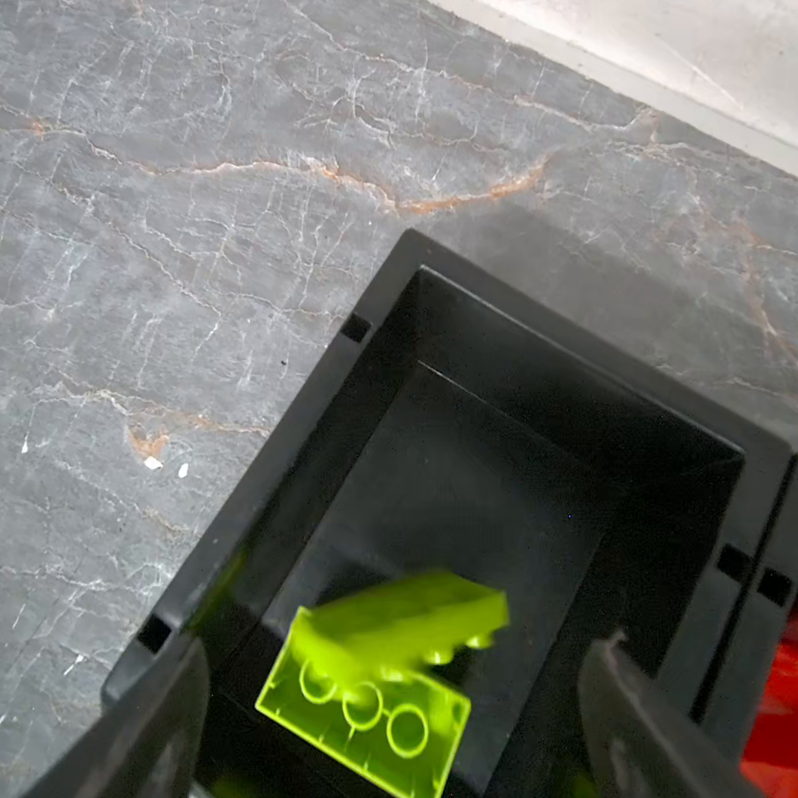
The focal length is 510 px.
Distance from the claw tips to the lime green studded plastic brick near (x=402, y=615) is estimated at 3.1 inches.
